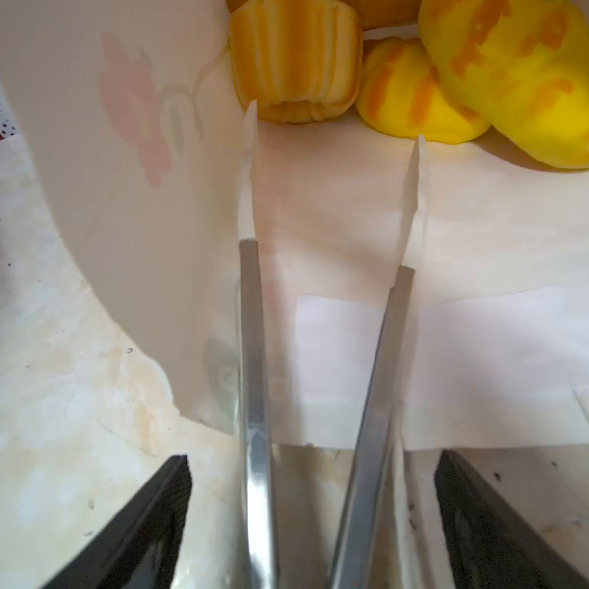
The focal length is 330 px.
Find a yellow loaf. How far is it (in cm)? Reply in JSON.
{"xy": [294, 40], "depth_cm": 19.1}
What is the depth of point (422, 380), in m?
0.13
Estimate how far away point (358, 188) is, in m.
0.21
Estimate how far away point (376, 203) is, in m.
0.20
